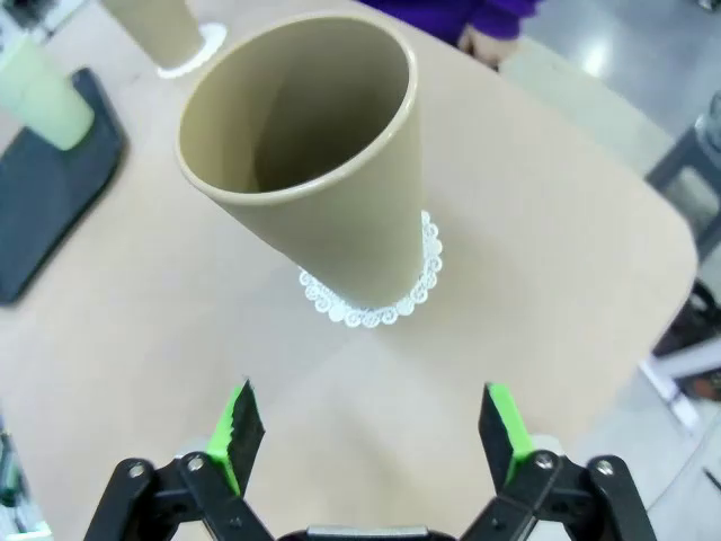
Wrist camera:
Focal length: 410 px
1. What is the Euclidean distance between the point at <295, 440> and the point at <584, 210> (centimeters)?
24 cm
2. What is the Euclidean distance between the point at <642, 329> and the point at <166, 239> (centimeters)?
36 cm
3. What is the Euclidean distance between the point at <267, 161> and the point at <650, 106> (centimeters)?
188 cm
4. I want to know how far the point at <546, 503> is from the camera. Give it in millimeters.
82 mm
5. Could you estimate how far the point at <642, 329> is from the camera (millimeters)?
216 mm
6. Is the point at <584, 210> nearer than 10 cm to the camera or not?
no
